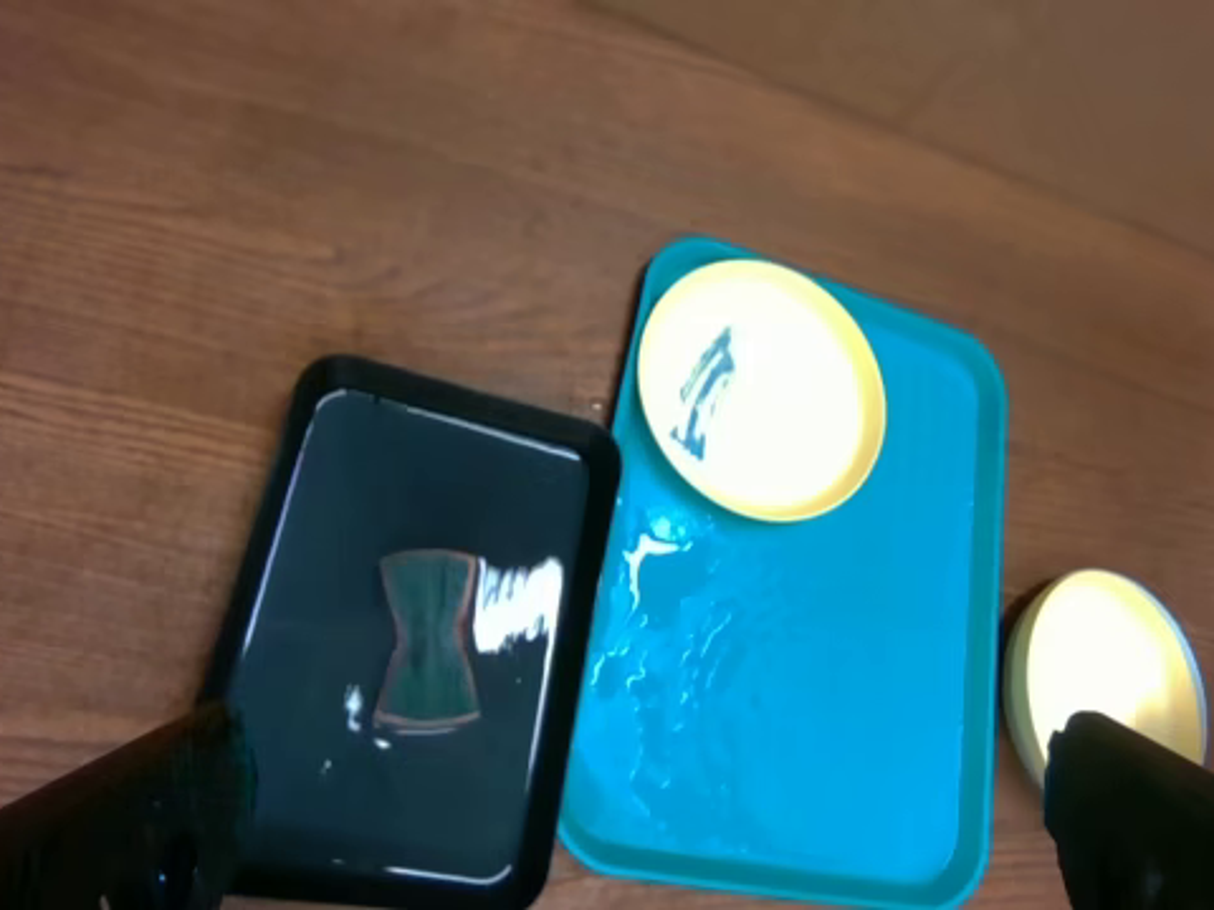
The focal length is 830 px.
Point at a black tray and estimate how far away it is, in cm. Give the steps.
Position in the image: (433, 479)
Endpoints: (228, 612), (579, 676)
Span in the image = √((579 − 228)² + (676 − 612)²) = 357 px
True span ≈ 19.1 cm
Distance from the camera = focal length × true span / span in the image = 830 × 19.1 / 357 = 44.4 cm
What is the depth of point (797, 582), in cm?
55.1
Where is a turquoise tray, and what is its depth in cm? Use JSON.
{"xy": [782, 772], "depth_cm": 51.5}
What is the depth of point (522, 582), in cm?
48.6
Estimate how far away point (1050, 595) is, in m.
0.587
